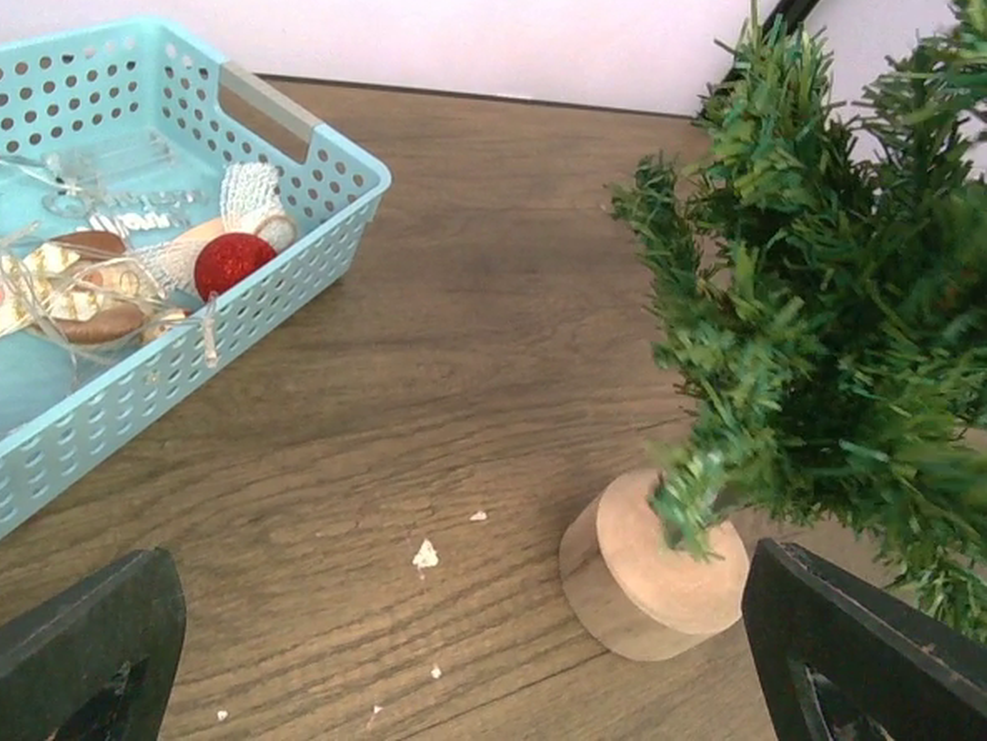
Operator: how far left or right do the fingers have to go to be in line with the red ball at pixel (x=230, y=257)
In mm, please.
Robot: left 127 millimeters
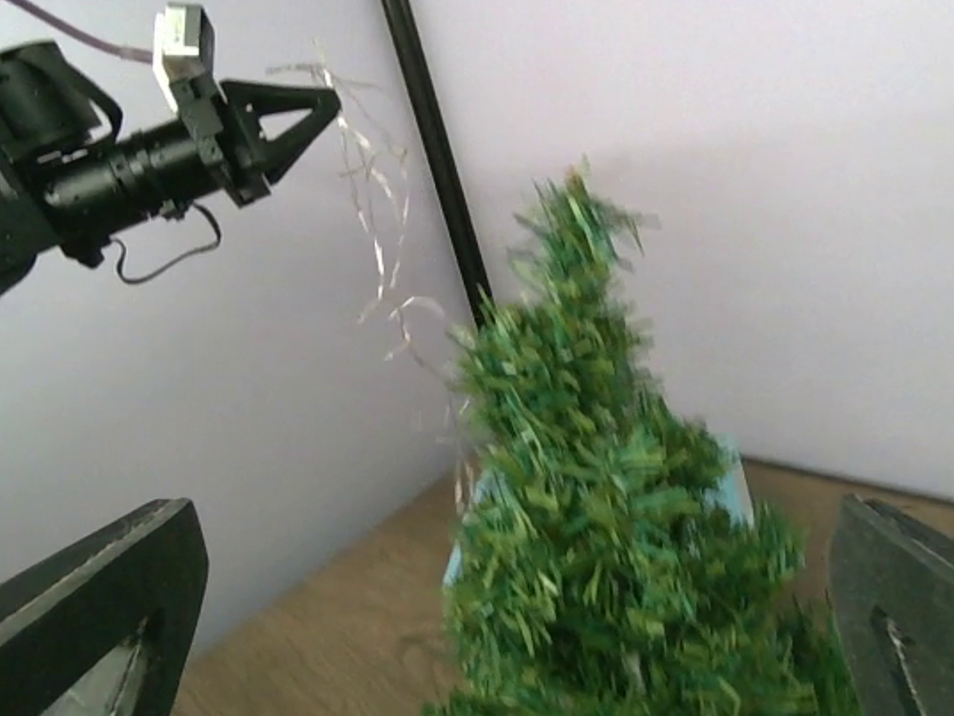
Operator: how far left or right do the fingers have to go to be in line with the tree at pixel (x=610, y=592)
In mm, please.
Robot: right 39 millimeters
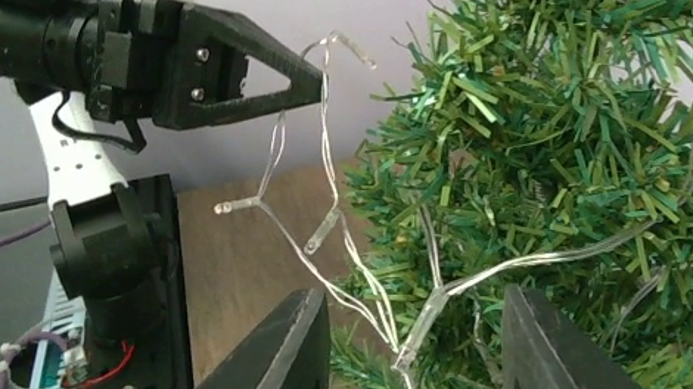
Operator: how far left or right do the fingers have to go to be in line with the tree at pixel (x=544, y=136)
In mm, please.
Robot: right 40 millimeters
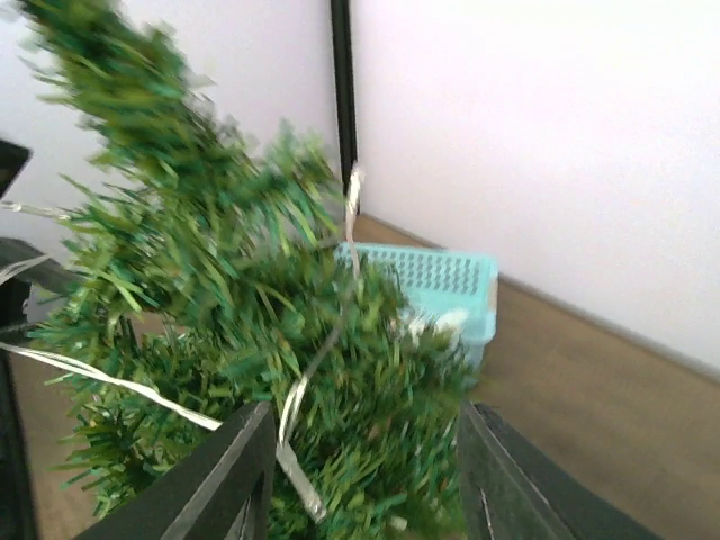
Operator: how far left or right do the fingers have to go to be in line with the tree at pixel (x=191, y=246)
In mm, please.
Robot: left 51 millimeters
